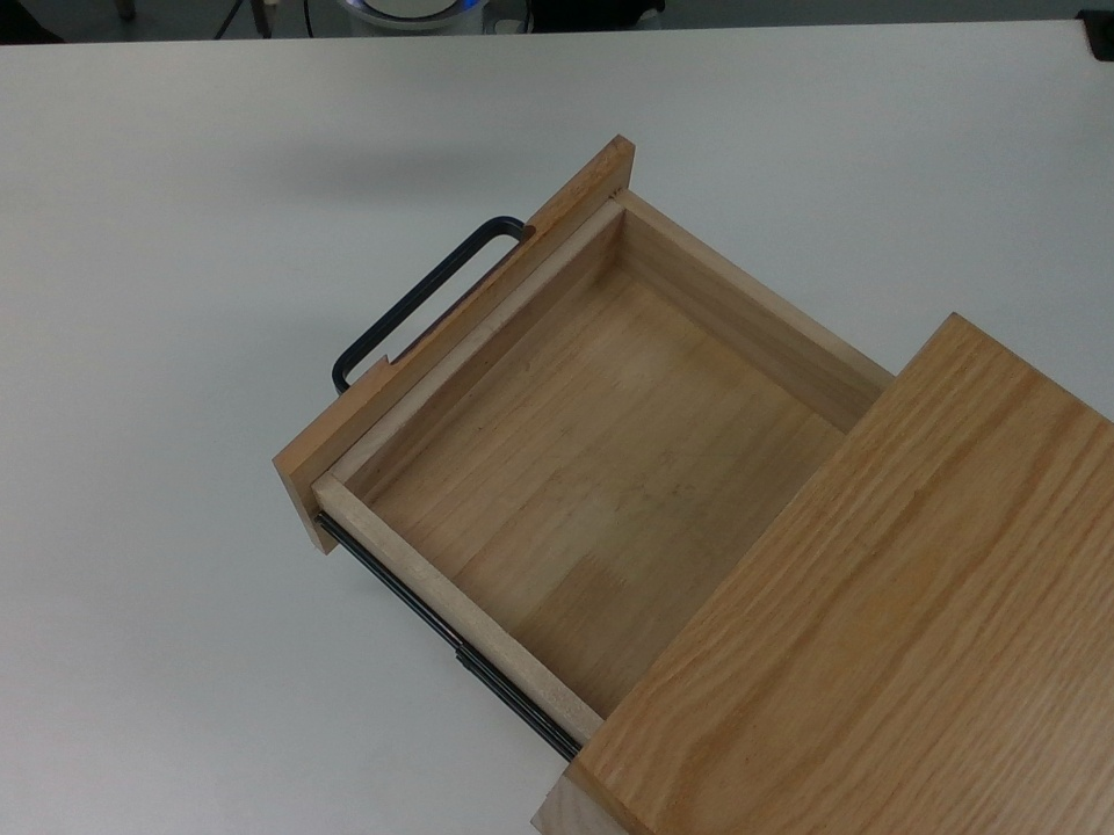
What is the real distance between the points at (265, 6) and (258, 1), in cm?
0.8
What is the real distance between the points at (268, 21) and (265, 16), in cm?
0.4
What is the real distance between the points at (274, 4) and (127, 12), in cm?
10.1
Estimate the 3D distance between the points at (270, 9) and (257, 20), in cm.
1.2
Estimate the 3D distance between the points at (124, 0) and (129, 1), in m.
0.006
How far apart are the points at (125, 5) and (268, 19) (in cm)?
9.4
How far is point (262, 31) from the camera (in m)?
0.68
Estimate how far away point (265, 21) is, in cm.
67.1
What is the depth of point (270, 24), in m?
0.67
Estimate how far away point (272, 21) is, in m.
0.67
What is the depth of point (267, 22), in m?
0.67
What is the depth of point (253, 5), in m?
0.66
